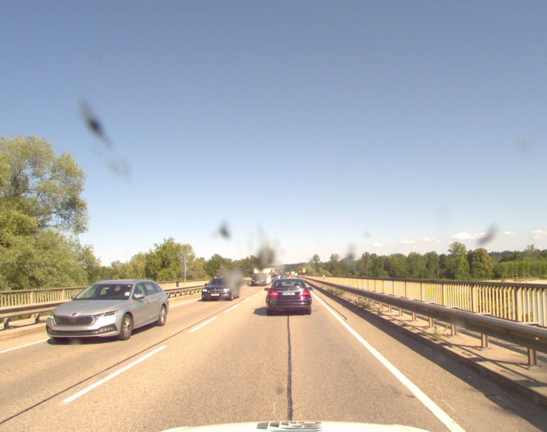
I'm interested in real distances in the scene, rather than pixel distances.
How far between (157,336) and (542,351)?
870 cm

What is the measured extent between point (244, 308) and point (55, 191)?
21.0m

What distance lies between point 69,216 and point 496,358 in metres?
36.1

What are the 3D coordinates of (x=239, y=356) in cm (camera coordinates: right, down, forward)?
(-63, 268, 740)

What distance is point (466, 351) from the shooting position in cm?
651

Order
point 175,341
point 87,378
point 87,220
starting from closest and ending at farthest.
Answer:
point 87,378 < point 175,341 < point 87,220

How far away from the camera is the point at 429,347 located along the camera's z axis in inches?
298

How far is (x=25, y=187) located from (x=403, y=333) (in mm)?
34256

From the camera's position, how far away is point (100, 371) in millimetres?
6520

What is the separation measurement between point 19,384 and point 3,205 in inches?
1237

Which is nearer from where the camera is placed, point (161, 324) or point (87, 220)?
point (161, 324)

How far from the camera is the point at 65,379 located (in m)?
6.01

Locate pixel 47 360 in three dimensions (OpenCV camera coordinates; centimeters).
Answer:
(-438, 278, 752)

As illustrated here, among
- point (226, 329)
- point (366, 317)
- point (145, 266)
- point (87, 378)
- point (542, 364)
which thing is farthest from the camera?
point (145, 266)

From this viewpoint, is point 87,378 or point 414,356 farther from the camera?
point 414,356

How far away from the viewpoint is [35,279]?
25534 millimetres

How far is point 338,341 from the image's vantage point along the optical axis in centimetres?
878

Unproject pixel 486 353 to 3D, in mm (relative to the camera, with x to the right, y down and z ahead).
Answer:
(3520, 2236, 6211)

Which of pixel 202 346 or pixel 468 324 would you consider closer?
pixel 468 324

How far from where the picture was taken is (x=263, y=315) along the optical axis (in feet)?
50.6

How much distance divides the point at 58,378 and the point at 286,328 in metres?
6.51

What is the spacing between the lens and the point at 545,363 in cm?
530

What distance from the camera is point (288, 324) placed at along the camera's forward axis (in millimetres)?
12481
